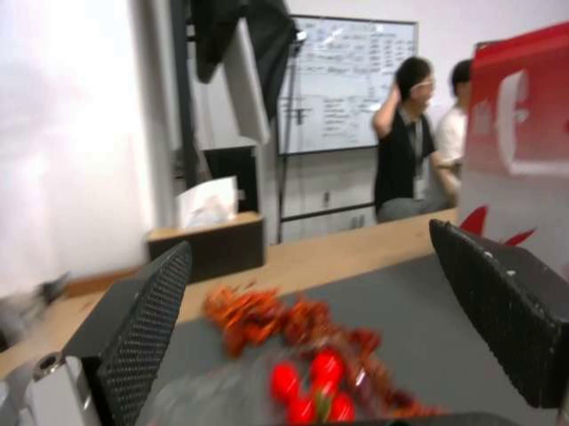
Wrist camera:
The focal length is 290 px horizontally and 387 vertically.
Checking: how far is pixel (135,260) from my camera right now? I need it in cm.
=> 59.9 cm
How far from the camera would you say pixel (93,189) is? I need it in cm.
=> 55.4 cm
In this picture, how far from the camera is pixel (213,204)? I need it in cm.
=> 61.3 cm
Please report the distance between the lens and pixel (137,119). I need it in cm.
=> 59.4 cm
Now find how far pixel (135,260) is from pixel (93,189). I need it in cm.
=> 13.1 cm
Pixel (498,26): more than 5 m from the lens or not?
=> no
